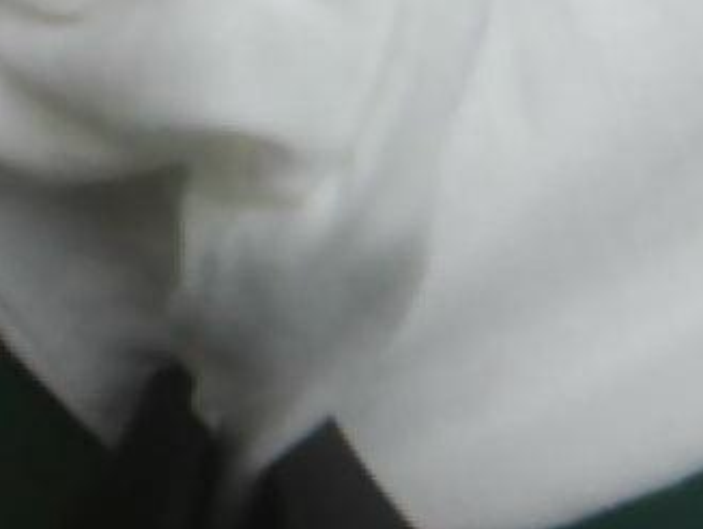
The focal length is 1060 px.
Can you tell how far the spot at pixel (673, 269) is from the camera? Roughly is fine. 5 inches
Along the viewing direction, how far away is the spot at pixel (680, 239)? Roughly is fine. 5 inches
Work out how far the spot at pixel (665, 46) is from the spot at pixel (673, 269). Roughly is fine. 1 inch
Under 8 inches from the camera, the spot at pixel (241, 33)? yes
